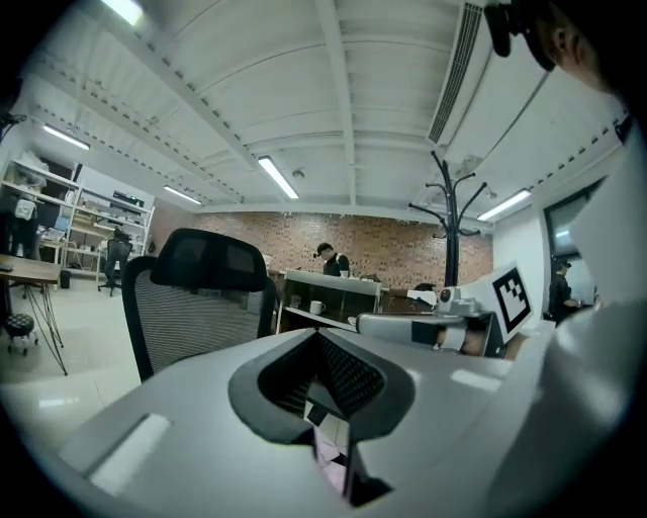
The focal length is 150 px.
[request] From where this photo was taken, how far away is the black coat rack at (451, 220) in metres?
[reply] Around 0.54 m.
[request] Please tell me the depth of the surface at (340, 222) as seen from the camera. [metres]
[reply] Around 3.26 m.
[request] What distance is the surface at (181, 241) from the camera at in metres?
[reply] Around 0.33 m.
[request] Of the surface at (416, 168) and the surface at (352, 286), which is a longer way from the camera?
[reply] The surface at (416, 168).
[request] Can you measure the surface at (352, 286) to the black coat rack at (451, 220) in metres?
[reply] Around 0.64 m.
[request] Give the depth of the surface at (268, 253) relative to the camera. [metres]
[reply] Around 3.56 m.
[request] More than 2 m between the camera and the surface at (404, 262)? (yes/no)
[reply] Yes.
